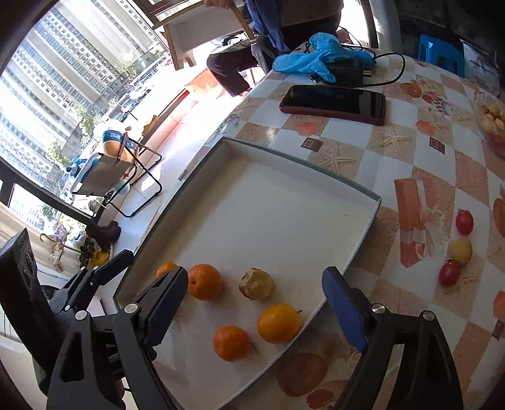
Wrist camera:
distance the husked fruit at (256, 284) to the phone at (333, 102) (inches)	10.3
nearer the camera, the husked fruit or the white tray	husked fruit
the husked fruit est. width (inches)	1.2
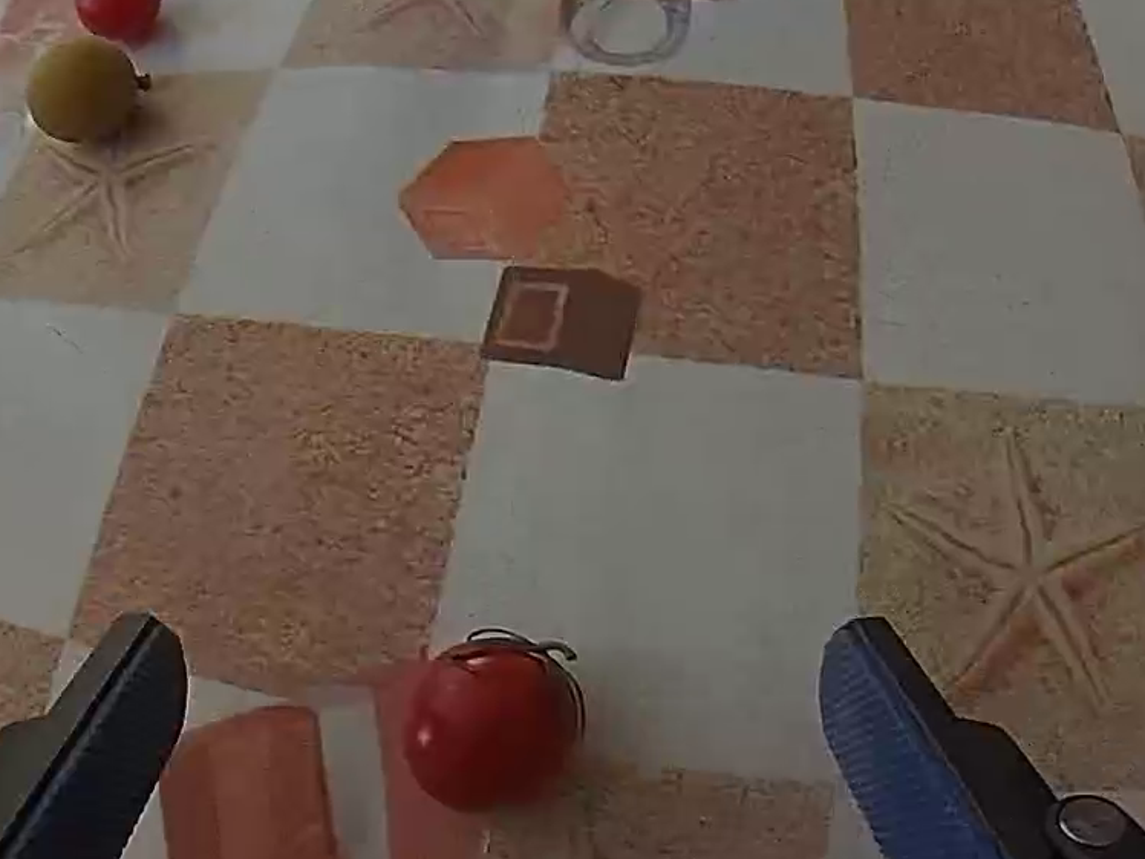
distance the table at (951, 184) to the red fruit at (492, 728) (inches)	5.2
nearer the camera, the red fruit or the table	red fruit
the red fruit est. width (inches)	0.9
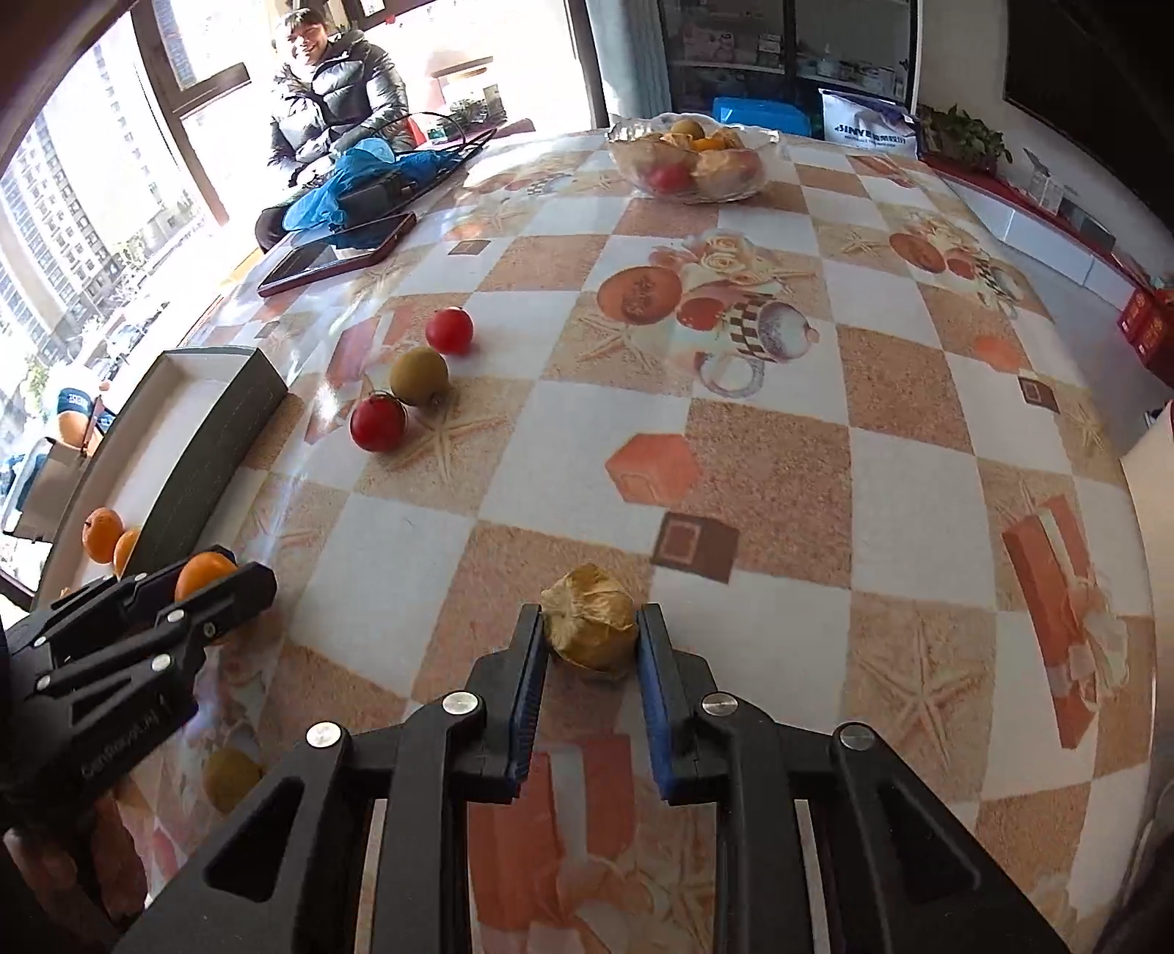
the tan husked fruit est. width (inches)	0.9
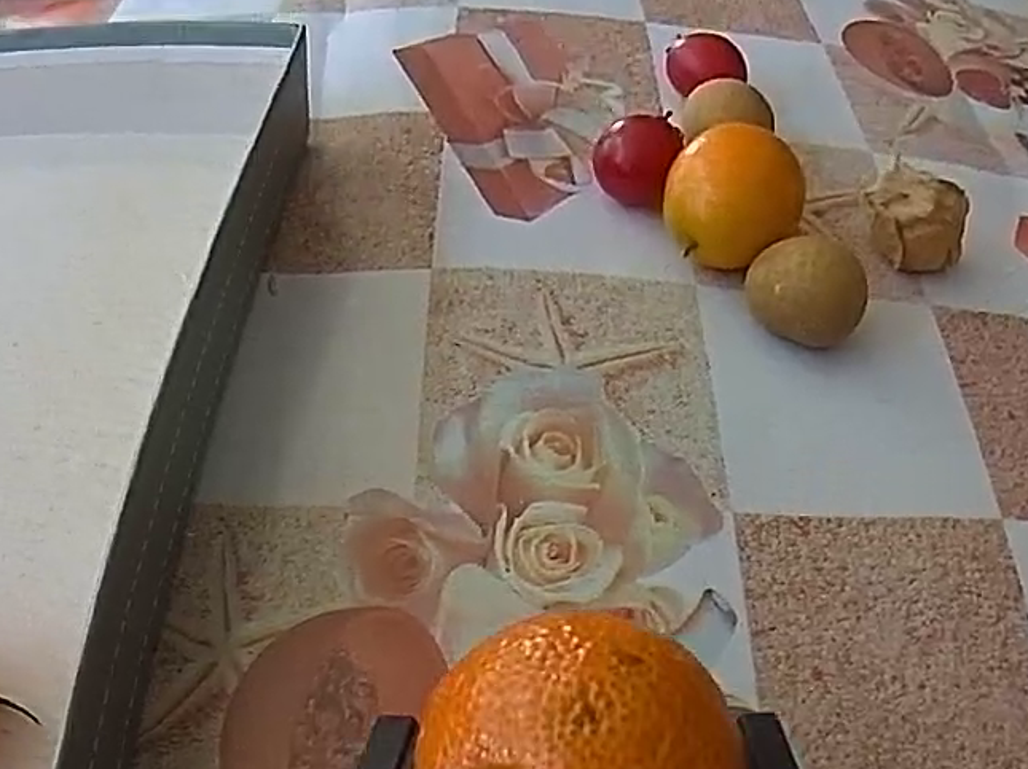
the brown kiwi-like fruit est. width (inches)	1.1
